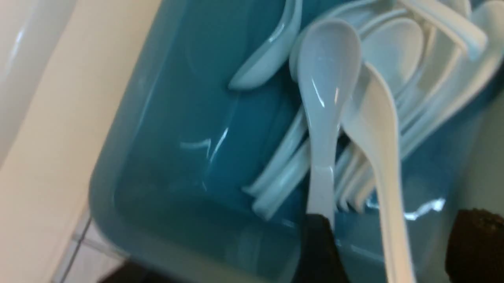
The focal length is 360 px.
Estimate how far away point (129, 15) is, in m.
0.245
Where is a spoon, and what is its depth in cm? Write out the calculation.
Pixel: (263, 63)
Edge pixels: (264, 43), (286, 58)
Size in pixels = sqrt((286 - 264)^2 + (58 - 43)^2) = 27 px
Actual size: about 1.8 cm
Distance = focal length * actual size / size in pixels = 360 * 1.8 / 27 = 24.0 cm
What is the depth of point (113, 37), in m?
0.244
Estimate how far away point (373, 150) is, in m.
0.208
